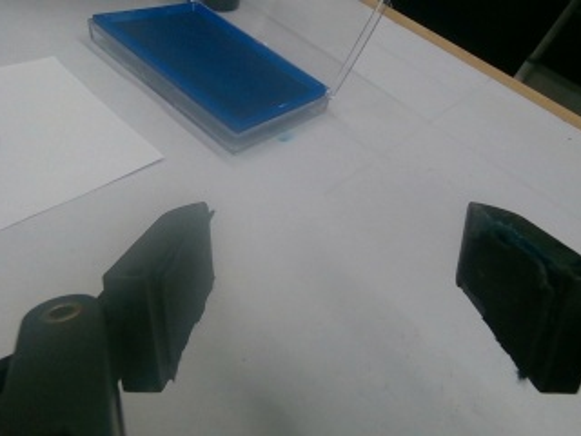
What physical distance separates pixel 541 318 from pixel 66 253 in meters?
0.159

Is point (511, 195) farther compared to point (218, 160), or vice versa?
point (511, 195)

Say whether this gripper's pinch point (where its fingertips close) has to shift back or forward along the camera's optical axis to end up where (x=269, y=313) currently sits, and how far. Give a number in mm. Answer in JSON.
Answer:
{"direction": "forward", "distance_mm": 47}

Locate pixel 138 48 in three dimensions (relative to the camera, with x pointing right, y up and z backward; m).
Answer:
(-0.091, 0.102, -0.239)

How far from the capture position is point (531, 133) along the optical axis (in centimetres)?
32.8

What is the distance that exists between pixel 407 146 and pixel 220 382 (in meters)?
0.197

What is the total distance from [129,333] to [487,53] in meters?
1.784

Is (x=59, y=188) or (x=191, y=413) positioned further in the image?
(x=59, y=188)

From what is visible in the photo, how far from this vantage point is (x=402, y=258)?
0.643 ft

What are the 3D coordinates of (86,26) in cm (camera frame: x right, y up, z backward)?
(-13.7, 12.9, -26.9)

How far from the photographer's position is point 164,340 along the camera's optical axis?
0.072m

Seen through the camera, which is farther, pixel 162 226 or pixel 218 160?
pixel 218 160

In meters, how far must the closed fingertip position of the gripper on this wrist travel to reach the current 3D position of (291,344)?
0.060

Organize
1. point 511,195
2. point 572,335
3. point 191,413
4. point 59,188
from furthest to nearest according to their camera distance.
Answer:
point 511,195 > point 59,188 > point 191,413 > point 572,335

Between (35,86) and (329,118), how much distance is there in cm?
17.1

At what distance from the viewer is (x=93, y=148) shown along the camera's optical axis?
0.196m

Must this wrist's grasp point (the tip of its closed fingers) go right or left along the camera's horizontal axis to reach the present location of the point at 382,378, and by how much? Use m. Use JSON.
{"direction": "right", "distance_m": 0.023}

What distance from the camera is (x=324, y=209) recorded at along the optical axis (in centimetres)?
20.6

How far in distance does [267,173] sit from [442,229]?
0.334ft

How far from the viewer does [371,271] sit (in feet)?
0.610

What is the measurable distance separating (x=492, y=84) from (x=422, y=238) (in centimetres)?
25.6

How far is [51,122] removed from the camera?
0.201m

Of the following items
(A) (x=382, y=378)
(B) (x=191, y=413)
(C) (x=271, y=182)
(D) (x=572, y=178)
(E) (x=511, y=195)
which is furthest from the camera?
(D) (x=572, y=178)

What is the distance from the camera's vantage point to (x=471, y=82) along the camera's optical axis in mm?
370

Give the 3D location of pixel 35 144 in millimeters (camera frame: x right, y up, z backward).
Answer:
(-120, 35, -189)

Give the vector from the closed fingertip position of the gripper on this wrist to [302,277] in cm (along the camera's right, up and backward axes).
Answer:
(-0.7, -2.0, -6.3)

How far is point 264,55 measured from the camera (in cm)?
27.1
